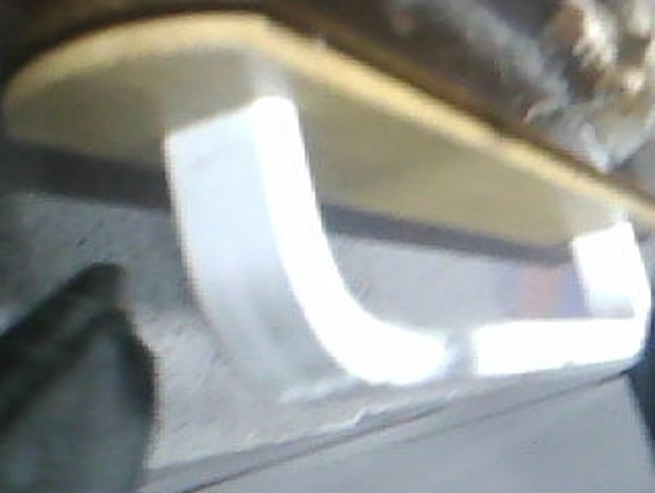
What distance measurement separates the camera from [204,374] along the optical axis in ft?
1.084

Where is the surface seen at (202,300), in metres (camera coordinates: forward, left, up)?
(0.108, 0.013, -0.005)

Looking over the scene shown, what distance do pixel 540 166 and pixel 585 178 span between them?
0.081 ft

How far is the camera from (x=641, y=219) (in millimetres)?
238

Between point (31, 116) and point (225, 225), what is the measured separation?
0.071 feet

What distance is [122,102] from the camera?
0.325ft

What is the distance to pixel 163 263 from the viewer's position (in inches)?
12.97

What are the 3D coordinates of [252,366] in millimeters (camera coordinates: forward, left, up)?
(108, 8, -12)

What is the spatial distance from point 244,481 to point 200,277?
0.780 ft

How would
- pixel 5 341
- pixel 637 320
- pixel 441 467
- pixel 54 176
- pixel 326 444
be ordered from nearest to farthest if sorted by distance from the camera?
pixel 5 341
pixel 54 176
pixel 637 320
pixel 326 444
pixel 441 467

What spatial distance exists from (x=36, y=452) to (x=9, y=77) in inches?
1.30

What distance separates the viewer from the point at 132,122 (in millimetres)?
105

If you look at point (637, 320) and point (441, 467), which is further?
point (441, 467)

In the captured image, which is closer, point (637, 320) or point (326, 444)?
point (637, 320)

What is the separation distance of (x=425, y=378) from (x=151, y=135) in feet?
0.143

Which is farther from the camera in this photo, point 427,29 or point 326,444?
point 326,444

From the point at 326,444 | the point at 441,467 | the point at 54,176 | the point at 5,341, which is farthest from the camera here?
the point at 441,467

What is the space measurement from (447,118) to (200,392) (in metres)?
0.213

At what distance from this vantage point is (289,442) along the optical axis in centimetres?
36.1

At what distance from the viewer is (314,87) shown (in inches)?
4.11

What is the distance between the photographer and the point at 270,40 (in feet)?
0.306

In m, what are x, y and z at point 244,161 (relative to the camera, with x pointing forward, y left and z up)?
(0.105, 0.009, 0.009)

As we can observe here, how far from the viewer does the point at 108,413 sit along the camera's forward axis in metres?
0.103
